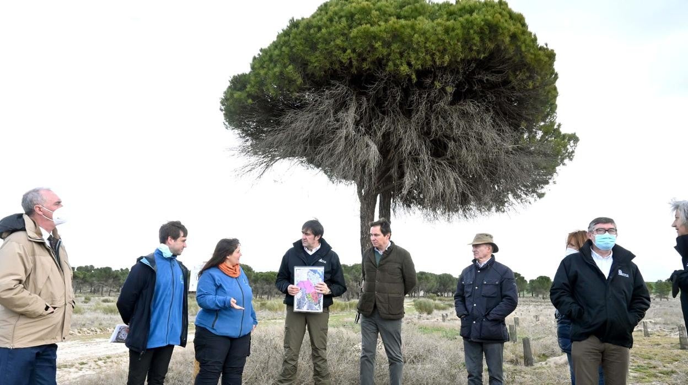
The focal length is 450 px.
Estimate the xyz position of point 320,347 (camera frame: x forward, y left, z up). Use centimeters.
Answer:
(565, 30, -193)

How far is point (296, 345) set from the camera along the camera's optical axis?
562 centimetres

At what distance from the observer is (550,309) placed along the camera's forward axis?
1471 inches

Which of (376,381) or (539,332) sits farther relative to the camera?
(539,332)

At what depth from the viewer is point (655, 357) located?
9.99m

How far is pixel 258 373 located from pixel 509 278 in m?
3.71

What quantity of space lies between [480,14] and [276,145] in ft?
17.9

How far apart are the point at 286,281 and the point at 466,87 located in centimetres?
693

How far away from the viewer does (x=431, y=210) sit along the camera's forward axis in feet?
38.9

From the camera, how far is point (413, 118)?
1030cm

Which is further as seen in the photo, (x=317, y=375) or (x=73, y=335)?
(x=73, y=335)

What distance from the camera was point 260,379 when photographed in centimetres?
635

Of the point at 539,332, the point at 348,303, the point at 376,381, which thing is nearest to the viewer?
the point at 376,381

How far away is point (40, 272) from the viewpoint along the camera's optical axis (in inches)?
151

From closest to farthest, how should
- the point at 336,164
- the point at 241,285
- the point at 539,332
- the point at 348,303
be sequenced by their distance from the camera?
the point at 241,285 → the point at 336,164 → the point at 539,332 → the point at 348,303

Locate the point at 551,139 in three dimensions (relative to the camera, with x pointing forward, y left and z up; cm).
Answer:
(1224, -560, 142)

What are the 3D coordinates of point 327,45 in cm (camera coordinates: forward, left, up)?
(998, 36, 323)

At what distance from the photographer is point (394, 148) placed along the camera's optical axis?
10688 mm

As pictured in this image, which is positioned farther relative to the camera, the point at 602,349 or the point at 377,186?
the point at 377,186

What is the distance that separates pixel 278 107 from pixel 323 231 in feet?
20.4

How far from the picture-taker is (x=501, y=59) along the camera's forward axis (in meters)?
10.1

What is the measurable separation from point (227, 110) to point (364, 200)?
440cm

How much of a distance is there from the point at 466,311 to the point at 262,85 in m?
7.53
